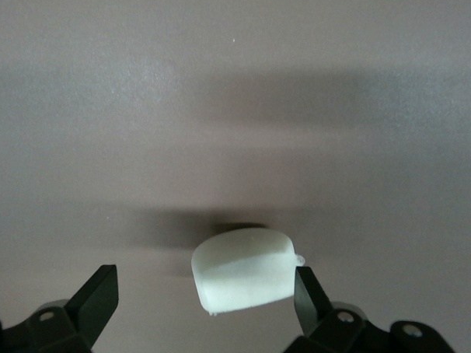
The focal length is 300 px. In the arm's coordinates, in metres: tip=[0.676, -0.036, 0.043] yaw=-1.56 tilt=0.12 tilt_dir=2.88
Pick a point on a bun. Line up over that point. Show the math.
Bun: at (244, 269)
Where the gripper would land: (206, 280)
Error right in the image ≈ 0.021 m
Error up in the image ≈ 0.005 m
Image right, in the arm's axes = (cos(yaw), sin(yaw)) = (cos(-1.56), sin(-1.56)) = (0.011, -1.000)
Image up, in the arm's axes = (-sin(yaw), cos(yaw)) = (1.000, 0.011)
Move = error right × image right + error up × image up = 0.021 × (0.011, -1.000) + 0.005 × (1.000, 0.011) = (0.005, -0.021) m
Goal = tip + move = (0.676, -0.036) + (0.005, -0.021) = (0.681, -0.057) m
Length of the move = √(0.005² + (-0.021)²) = 0.022 m
Lined up to begin with (within 0.02 m)? 0.022 ≥ 0.02, so no
